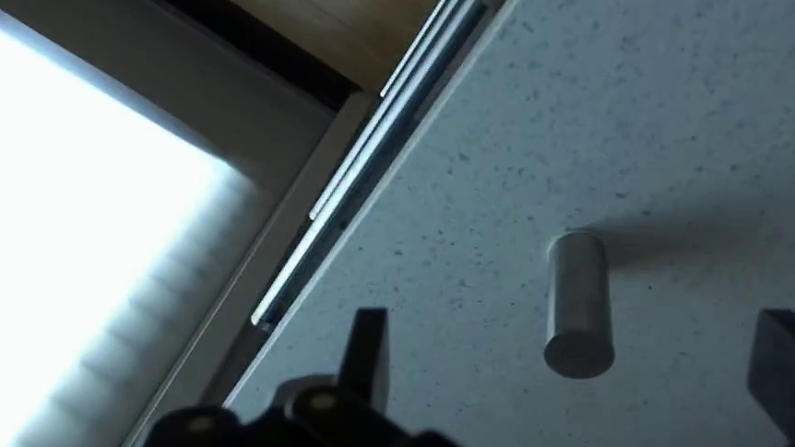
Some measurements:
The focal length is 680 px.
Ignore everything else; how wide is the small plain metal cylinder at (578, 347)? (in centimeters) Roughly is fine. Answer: 3 cm
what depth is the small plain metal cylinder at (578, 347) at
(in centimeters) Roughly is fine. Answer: 31 cm
